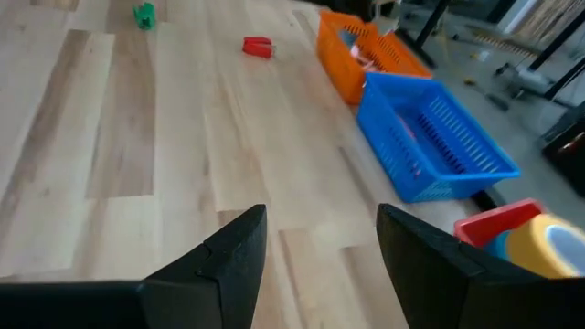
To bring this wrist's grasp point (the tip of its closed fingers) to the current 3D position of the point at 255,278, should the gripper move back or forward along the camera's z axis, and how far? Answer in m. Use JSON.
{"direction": "back", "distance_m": 0.022}

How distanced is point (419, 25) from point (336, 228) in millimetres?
4006

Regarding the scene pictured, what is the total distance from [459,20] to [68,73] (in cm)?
478.5

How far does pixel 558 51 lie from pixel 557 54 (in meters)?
0.05

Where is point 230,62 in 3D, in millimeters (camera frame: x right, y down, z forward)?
(-85, -128, 371)

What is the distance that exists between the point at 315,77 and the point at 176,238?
0.940 feet

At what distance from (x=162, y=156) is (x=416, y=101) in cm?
30.7

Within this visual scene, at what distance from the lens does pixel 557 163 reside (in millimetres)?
2287

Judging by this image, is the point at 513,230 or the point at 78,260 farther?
the point at 513,230

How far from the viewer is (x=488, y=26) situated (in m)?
4.16

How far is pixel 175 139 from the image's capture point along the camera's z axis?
0.26 m

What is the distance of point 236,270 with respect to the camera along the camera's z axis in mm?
69

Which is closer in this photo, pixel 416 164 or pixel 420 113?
pixel 416 164

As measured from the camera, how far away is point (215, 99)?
12.42 inches

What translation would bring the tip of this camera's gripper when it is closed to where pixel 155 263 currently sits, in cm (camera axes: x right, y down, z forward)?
(-10.3, 4.6, 8.1)

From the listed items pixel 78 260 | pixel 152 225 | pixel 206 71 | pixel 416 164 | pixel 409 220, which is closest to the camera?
pixel 409 220

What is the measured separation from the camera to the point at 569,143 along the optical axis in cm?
225.2

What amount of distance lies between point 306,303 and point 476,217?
0.14 meters

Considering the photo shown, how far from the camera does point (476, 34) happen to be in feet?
12.74

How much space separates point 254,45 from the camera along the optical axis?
15.29 inches

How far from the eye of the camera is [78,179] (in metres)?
0.21

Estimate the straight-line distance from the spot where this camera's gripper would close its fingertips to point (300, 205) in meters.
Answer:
0.15

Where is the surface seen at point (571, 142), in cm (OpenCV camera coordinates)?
(208.7, -17.3, 223.9)

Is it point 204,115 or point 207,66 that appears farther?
point 207,66

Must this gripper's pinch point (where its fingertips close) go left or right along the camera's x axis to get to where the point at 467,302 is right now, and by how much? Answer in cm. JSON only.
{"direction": "right", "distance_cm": 2.3}

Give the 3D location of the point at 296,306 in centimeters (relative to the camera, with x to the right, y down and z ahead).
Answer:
(-0.1, 9.5, 19.8)

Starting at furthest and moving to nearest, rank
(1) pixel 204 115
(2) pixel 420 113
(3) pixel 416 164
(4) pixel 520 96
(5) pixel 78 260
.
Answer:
(4) pixel 520 96 > (2) pixel 420 113 > (1) pixel 204 115 > (3) pixel 416 164 > (5) pixel 78 260
